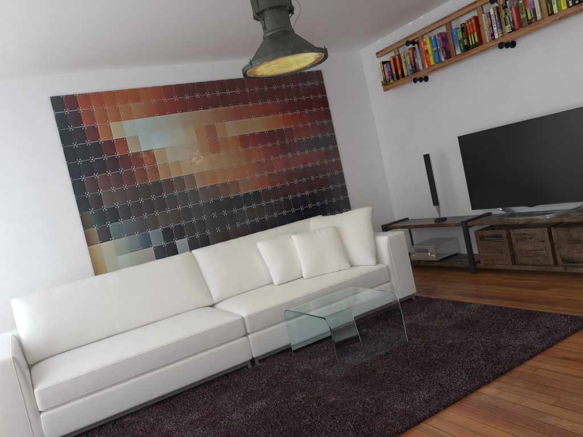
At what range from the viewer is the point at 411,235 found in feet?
19.0

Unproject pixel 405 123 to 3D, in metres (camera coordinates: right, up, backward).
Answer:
(1.23, 1.03, -5.49)

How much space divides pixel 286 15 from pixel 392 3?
154cm

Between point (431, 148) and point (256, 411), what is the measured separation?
3.48 meters

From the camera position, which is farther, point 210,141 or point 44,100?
point 210,141

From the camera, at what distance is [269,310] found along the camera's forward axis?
11.5ft

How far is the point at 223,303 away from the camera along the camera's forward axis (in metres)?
3.87

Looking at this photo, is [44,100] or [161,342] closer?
[161,342]

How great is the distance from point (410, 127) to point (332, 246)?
205 cm

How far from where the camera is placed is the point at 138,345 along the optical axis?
3.17 m

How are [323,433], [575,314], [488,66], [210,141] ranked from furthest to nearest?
[210,141] > [488,66] > [575,314] > [323,433]

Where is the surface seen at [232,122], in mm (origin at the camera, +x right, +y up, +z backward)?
(-584, 950, -5002)

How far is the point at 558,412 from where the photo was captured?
213cm

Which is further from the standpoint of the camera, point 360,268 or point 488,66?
point 488,66

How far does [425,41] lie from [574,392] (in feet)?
11.5

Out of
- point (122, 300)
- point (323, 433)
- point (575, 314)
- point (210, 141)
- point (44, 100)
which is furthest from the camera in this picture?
point (210, 141)

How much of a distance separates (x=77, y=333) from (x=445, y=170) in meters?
3.71

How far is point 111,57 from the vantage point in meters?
4.12

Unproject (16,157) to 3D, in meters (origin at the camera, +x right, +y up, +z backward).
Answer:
(-2.22, 0.49, -4.07)

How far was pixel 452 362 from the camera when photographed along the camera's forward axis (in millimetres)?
2807

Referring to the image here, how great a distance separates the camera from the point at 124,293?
3.64 metres

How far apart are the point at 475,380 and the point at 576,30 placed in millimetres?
2814

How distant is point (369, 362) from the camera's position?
3065 millimetres
